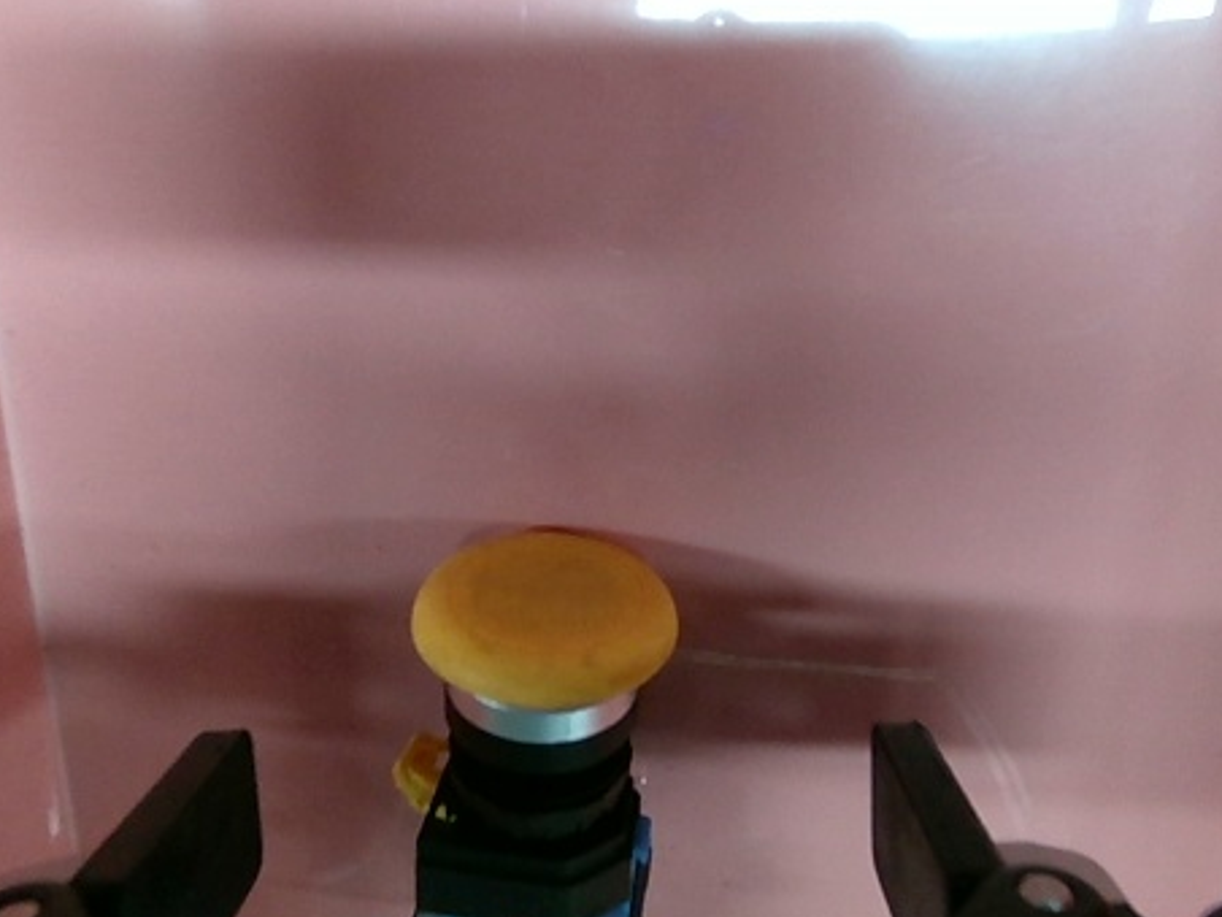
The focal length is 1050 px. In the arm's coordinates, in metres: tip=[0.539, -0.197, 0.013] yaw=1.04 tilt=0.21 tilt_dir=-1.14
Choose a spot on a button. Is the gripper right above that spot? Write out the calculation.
Button: pixel (542, 739)
Spot straight below the gripper: (567, 758)
Error right in the image ≈ -0.002 m
Error up in the image ≈ 0.009 m
Image right, in the arm's axes = (cos(yaw), sin(yaw)) = (cos(1.04), sin(1.04)) = (0.506, 0.862)
Image up, in the arm's axes = (-sin(yaw), cos(yaw)) = (-0.862, 0.506)
Move = error right × image right + error up × image up = -0.002 × (0.506, 0.862) + 0.009 × (-0.862, 0.506) = (-0.009, 0.003) m
New position = tip + move = (0.539, -0.197) + (-0.009, 0.003) = (0.530, -0.194) m
Distance to move = √((-0.009)² + 0.003²) = 0.009 m
Lined up (within 0.02 m)? 0.009 < 0.02, so yes
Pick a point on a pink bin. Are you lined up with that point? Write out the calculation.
Pink bin: pixel (658, 266)
Spot straight below the gripper: (567, 758)
Error right in the image ≈ 0.013 m
Error up in the image ≈ 0.075 m
Image right, in the arm's axes = (cos(yaw), sin(yaw)) = (cos(1.04), sin(1.04)) = (0.506, 0.862)
Image up, in the arm's axes = (-sin(yaw), cos(yaw)) = (-0.862, 0.506)
Move = error right × image right + error up × image up = 0.013 × (0.506, 0.862) + 0.075 × (-0.862, 0.506) = (-0.058, 0.049) m
New position = tip + move = (0.539, -0.197) + (-0.058, 0.049) = (0.481, -0.148) m
Distance to move = √((-0.058)² + 0.049²) = 0.076 m
Lined up (within 0.02 m)? 0.076 ≥ 0.02, so no
